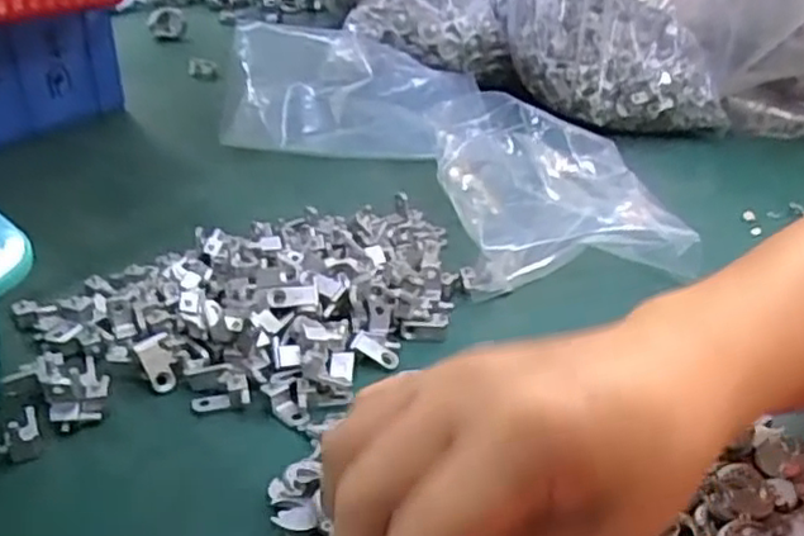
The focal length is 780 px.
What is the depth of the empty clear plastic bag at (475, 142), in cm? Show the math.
Edges: (234, 66), (696, 275)
Real size ≈ 33.8 cm
Apparent size = √((696 − 234)² + (275 − 66)²) = 507 px
Distance from the camera = focal length × real size ÷ apparent size = 780 × 33.8 ÷ 507 = 52.0 cm
